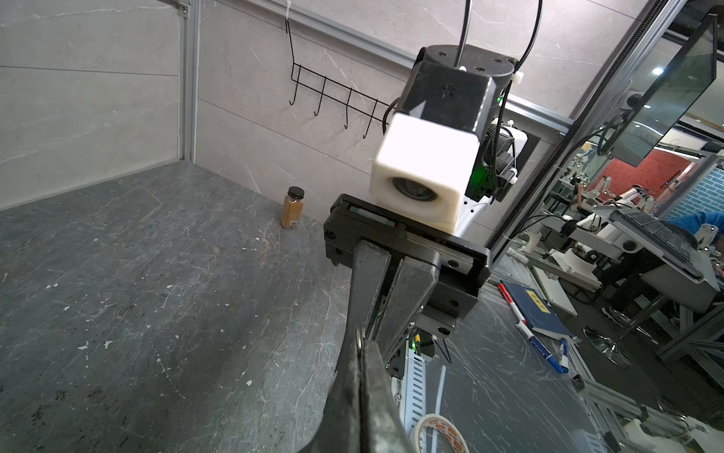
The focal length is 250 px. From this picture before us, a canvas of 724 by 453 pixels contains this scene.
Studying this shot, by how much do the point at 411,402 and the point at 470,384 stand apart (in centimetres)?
14.9

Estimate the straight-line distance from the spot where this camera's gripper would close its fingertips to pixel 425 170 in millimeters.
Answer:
70

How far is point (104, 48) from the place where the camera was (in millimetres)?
550

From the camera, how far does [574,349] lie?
70.3cm

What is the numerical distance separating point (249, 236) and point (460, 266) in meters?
0.587

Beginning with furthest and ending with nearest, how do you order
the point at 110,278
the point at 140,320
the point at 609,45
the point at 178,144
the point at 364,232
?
the point at 178,144 > the point at 609,45 > the point at 110,278 > the point at 140,320 > the point at 364,232

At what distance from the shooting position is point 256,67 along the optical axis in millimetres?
717

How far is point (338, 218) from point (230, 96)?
2.614 feet

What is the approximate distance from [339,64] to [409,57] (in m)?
0.184

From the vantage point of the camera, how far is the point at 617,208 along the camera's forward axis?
0.498 meters

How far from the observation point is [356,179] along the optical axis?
781 millimetres

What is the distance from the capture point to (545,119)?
1.937ft

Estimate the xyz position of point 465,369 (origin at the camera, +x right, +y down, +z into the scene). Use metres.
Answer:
(0.217, 0.302, 0.530)

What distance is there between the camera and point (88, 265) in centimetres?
43.7

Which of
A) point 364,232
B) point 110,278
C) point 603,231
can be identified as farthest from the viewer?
point 603,231

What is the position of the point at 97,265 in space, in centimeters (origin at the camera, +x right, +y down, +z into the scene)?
(-46.1, 8.3, 44.2)

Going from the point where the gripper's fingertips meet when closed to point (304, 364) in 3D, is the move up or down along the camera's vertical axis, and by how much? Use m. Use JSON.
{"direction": "down", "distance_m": 0.186}

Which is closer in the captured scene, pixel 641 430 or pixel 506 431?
pixel 506 431

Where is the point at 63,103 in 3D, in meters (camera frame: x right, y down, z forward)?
(-0.611, -0.212, 0.518)

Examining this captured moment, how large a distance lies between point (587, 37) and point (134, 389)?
0.988 meters

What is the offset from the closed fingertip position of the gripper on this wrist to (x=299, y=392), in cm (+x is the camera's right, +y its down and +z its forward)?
(-9.5, 20.6, 29.7)

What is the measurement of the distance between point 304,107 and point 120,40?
1.383ft

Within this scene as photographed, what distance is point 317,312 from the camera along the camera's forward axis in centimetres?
52.1

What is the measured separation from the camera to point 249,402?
14.13 inches

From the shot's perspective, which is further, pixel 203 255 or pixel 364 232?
pixel 203 255

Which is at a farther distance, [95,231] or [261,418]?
[95,231]

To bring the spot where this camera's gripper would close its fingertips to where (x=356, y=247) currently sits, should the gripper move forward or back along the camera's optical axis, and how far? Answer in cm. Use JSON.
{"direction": "forward", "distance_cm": 5.3}
